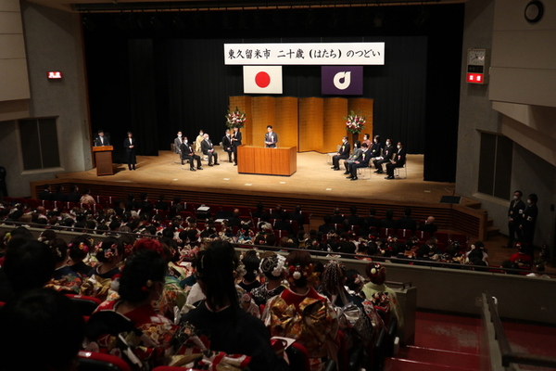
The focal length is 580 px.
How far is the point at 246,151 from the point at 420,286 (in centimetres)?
898

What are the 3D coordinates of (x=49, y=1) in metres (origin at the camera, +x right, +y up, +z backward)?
(-5.60, 4.51, -14.25)

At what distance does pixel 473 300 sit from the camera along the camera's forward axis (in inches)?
260

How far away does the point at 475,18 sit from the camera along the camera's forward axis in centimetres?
1209

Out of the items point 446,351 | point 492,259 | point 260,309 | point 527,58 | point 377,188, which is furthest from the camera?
point 377,188

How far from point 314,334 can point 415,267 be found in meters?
3.69

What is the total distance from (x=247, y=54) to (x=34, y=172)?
7.03 meters

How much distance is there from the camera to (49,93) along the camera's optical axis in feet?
48.9

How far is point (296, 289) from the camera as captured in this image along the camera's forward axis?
3.31 m

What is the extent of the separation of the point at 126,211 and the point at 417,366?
21.9ft

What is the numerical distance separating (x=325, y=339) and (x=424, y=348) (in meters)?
2.45

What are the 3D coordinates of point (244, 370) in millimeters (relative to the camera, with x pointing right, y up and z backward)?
(-143, -782, -2459)

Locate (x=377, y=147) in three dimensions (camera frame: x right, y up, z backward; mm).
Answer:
(2571, 992, -14992)

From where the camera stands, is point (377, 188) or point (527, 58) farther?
point (377, 188)

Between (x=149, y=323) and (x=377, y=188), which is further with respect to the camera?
(x=377, y=188)

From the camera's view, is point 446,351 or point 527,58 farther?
point 527,58

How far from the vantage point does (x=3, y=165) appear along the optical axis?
14.9m

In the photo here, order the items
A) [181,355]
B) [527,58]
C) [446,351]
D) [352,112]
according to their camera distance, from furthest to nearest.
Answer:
[352,112]
[527,58]
[446,351]
[181,355]

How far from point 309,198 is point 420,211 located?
7.78 feet

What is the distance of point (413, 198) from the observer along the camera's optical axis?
12453 millimetres

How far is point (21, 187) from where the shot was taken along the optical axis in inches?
591

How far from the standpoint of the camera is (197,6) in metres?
13.9

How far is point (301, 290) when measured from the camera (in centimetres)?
331
